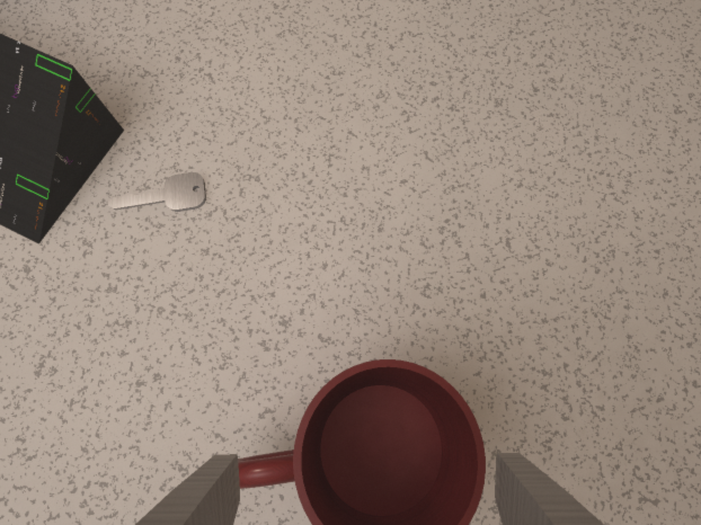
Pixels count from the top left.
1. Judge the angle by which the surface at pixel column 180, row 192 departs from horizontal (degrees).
0 degrees.
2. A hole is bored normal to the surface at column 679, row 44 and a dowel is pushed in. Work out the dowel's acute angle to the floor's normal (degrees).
0 degrees.
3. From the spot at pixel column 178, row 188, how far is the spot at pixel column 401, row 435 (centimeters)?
18 cm.
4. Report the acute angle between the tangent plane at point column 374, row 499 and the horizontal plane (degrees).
0 degrees.
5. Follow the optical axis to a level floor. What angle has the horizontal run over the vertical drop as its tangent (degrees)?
18 degrees.
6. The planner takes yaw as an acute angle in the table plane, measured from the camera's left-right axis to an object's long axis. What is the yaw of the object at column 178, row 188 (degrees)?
10 degrees.
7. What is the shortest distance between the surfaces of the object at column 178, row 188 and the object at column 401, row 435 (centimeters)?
13 cm.
